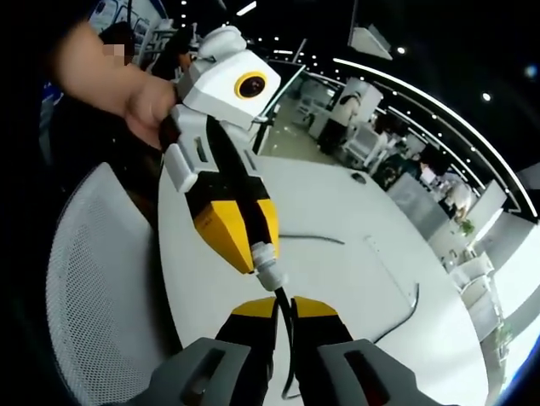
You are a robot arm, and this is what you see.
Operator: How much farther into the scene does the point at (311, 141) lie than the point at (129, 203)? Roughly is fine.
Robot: 349 cm
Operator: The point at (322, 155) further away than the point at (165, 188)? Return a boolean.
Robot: True
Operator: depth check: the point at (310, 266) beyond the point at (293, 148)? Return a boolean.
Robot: False
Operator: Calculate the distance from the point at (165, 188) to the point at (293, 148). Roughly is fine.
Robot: 291 cm
